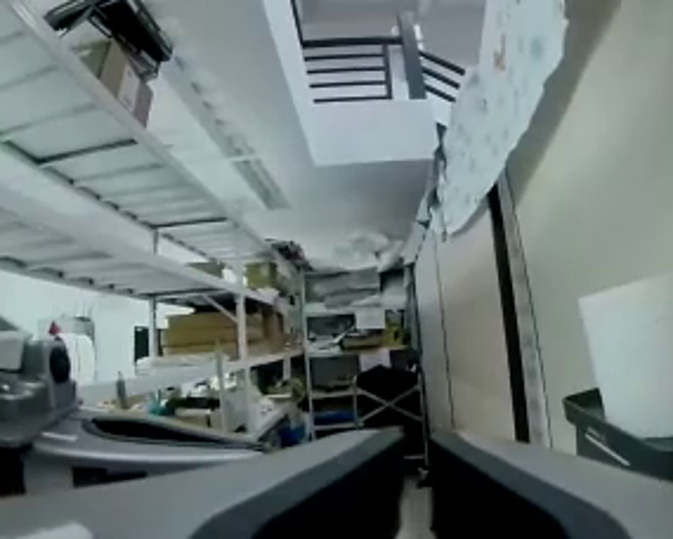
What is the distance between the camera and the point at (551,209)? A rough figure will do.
51 cm or so.

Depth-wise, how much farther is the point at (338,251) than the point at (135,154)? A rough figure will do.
I'd say 212 cm.

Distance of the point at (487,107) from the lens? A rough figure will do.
About 73 cm from the camera.

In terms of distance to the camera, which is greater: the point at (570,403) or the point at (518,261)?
That's the point at (518,261).

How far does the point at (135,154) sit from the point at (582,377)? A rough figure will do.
Best guess: 155 cm.

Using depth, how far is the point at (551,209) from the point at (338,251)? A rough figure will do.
Best guess: 294 cm.

